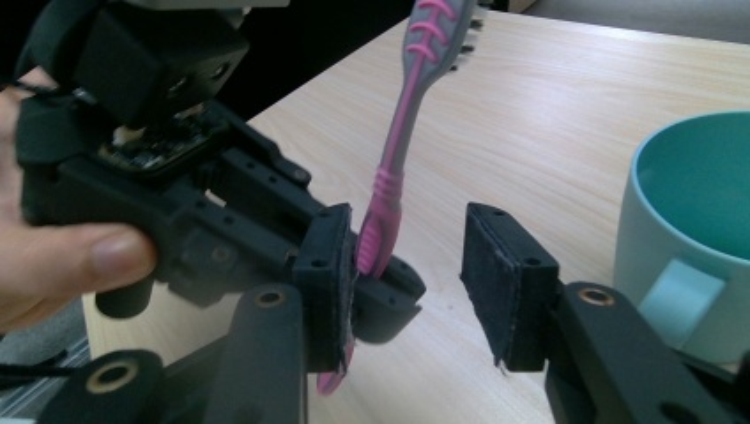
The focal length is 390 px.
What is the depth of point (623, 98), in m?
0.343
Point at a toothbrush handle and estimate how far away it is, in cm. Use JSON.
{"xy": [379, 234], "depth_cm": 12.3}
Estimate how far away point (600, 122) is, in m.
0.331
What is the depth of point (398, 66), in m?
0.500
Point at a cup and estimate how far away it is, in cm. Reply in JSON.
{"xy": [704, 158], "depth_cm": 18.7}
